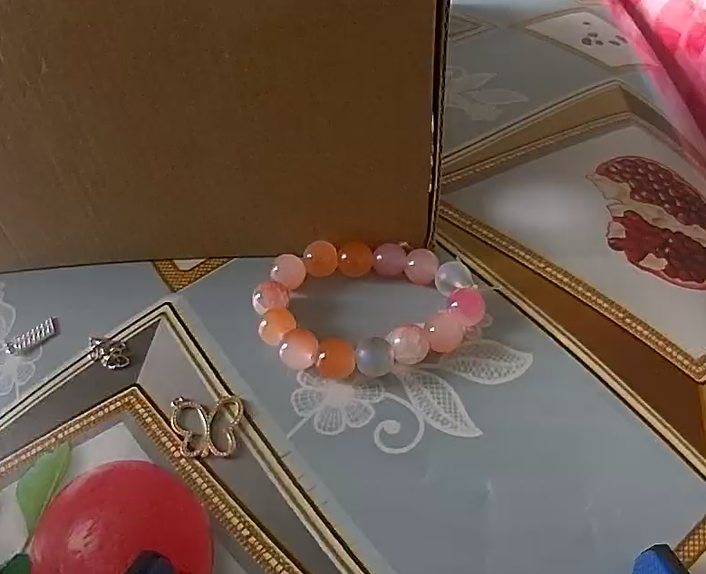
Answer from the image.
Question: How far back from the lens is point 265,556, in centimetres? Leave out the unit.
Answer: 10.7

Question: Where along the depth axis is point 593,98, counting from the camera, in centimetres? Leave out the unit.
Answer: 21.1

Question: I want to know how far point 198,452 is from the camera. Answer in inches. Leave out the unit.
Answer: 4.9

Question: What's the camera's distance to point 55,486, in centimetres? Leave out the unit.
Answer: 12.2

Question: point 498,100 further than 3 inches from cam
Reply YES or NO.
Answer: YES.

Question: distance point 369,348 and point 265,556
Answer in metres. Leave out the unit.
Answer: 0.053

